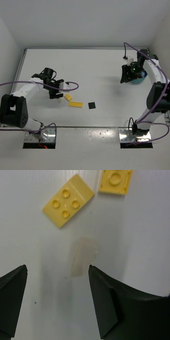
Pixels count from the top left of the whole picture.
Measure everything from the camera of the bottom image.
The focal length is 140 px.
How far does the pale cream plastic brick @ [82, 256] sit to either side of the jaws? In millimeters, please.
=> 34 millimeters to the right.
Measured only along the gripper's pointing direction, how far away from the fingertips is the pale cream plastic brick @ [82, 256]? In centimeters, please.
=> 4.5 centimeters.
